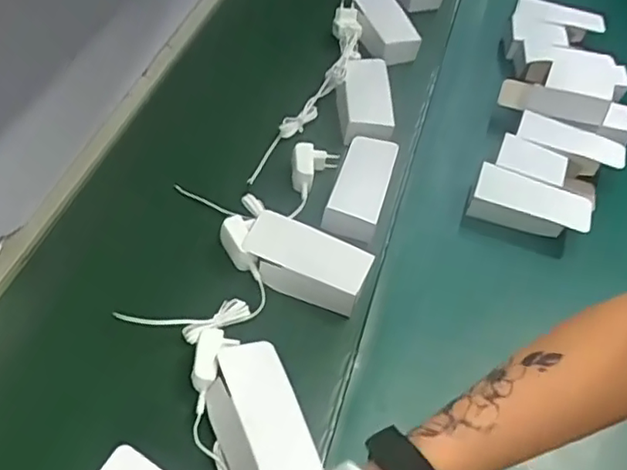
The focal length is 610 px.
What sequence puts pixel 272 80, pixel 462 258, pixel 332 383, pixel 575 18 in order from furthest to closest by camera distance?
pixel 272 80 > pixel 575 18 > pixel 462 258 > pixel 332 383

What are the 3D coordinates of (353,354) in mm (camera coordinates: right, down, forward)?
(44, 133, 678)

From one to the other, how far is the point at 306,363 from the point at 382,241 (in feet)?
0.612

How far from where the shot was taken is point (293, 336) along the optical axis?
675mm

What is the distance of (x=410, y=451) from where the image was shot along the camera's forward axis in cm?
35.4

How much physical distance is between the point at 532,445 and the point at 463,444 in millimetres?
44

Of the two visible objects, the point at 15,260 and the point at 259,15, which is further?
the point at 259,15

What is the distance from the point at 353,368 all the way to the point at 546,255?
30.9 centimetres

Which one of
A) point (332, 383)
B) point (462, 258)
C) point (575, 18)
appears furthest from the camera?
point (575, 18)

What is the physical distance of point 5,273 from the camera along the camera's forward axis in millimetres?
690

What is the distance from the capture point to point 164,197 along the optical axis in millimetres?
774

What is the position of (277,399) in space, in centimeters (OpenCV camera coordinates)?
(-3.5, 15.9, 58.7)

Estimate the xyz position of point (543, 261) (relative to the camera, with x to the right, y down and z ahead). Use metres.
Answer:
(0.294, 0.034, 0.788)

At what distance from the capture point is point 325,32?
40.40 inches

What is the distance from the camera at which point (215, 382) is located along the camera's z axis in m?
0.596

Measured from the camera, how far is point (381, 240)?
75.1 centimetres

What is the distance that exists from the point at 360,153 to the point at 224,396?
39.0 centimetres

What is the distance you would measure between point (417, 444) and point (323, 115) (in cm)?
62.5

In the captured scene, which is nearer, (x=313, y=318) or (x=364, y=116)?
(x=313, y=318)

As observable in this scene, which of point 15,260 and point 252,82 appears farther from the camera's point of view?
point 252,82

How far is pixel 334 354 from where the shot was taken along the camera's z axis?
67.8 centimetres

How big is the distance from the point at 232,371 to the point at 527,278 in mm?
409

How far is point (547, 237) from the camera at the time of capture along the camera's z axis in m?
0.782
